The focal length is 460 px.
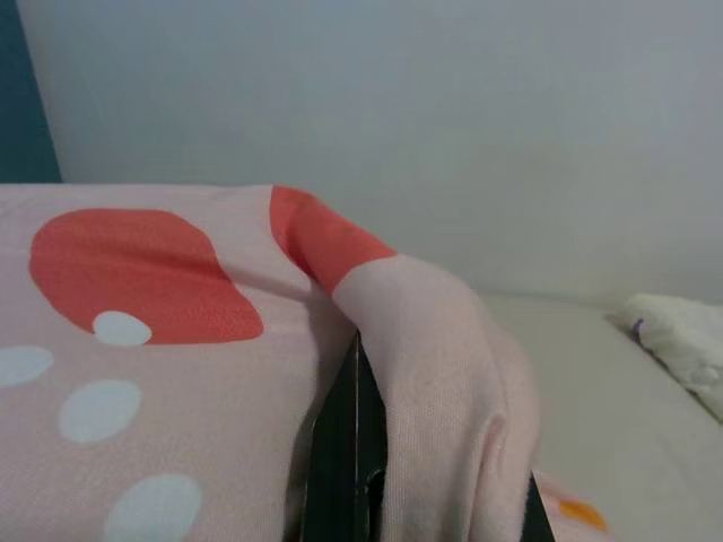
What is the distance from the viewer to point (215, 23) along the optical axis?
0.77 meters

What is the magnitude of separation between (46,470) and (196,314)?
41 mm

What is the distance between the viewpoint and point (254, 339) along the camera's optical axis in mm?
100

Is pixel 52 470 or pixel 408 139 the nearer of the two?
pixel 52 470

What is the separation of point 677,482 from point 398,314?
675mm

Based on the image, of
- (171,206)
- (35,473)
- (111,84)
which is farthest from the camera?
(111,84)

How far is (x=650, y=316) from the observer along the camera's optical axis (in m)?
0.85

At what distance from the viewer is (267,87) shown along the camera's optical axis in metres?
0.79

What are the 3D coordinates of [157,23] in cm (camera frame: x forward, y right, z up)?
(76.5, -33.8, 40.8)

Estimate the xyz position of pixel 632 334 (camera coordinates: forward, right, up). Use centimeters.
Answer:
(87.3, 51.5, -12.6)

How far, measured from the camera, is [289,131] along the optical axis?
816 mm

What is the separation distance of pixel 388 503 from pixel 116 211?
100 millimetres

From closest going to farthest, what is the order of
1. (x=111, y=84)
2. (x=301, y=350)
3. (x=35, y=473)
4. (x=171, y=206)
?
(x=35, y=473), (x=301, y=350), (x=171, y=206), (x=111, y=84)

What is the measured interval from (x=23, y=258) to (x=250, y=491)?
0.08m

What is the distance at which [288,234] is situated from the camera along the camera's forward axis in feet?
0.42

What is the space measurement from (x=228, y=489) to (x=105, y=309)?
50 mm

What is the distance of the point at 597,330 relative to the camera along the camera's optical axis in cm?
87.2

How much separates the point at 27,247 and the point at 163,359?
50mm

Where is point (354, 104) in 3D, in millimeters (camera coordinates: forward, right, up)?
(804, -12, 285)

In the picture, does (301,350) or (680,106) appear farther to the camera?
(680,106)

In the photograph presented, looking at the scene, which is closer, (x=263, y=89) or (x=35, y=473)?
(x=35, y=473)

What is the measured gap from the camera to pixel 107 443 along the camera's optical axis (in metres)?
0.07

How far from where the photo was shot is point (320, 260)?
0.366ft
